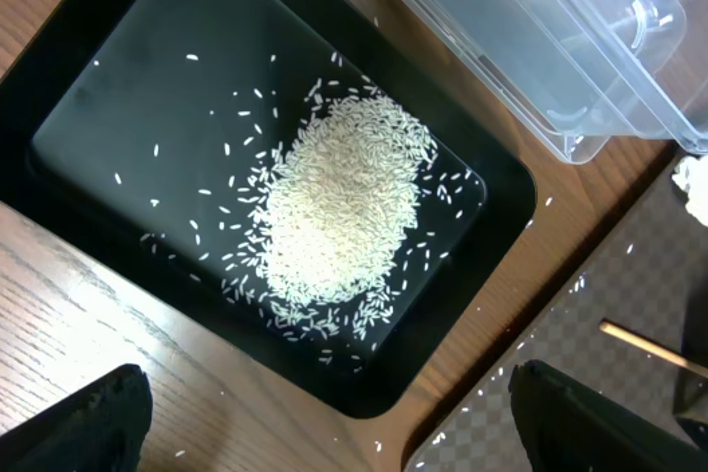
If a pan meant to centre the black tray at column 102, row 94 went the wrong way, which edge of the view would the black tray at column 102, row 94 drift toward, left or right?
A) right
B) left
B
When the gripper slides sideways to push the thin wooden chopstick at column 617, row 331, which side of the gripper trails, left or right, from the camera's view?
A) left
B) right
A
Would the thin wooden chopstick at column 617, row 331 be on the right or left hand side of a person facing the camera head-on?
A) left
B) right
A
